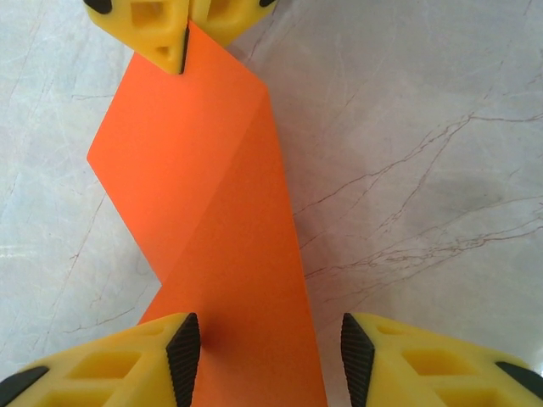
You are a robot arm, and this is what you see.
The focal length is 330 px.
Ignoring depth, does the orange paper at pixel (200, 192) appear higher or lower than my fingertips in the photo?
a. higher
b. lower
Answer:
a. higher
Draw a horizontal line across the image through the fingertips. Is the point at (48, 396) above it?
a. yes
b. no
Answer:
b. no
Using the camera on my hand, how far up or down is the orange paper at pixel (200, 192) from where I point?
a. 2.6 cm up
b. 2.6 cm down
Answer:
a. 2.6 cm up
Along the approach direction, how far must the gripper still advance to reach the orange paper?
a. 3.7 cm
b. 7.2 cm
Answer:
a. 3.7 cm
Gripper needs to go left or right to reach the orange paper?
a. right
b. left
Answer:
b. left
